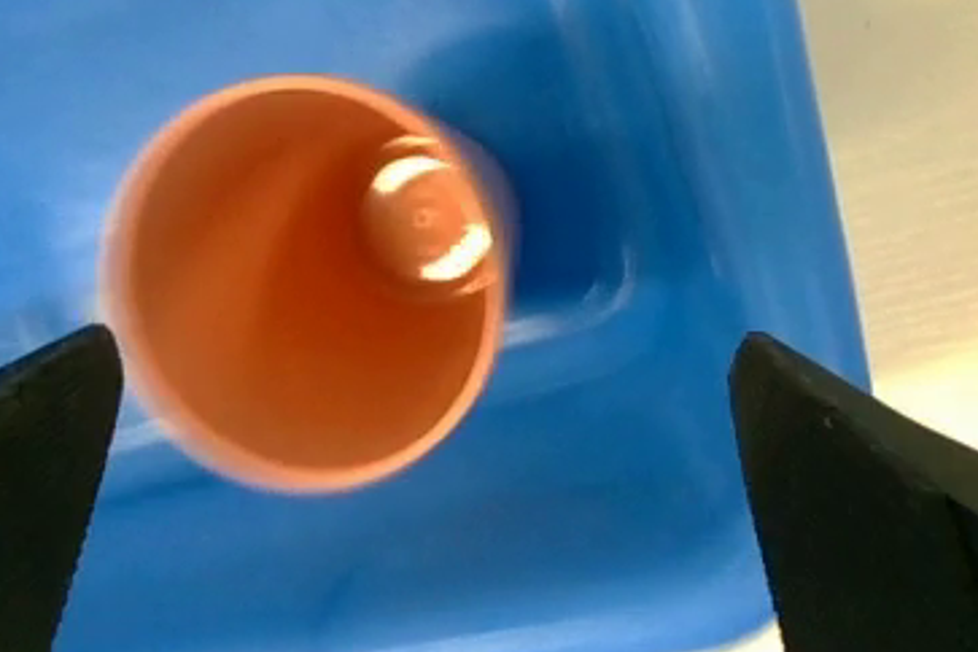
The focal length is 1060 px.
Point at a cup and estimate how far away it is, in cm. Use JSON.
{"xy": [305, 278], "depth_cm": 30.4}
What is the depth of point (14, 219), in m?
0.383
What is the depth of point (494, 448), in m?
0.300
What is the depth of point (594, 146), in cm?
34.0
